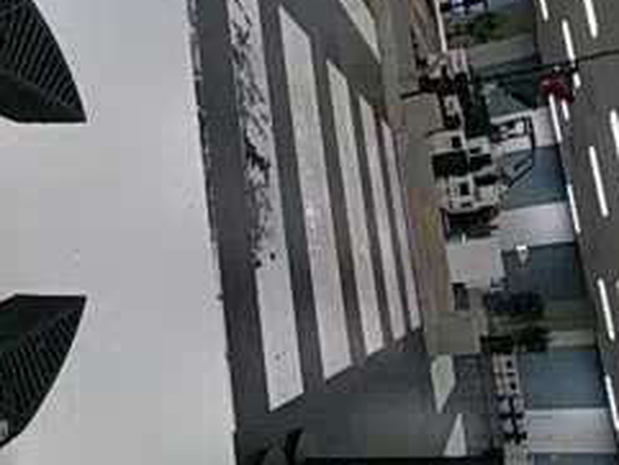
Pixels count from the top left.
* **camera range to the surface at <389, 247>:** 17.4 ft
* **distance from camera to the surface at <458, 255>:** 28.2 ft
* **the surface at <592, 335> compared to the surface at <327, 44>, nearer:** the surface at <327, 44>
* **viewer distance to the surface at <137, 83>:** 1.7 ft
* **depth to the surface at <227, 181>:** 7.8 ft
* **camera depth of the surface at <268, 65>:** 9.9 ft
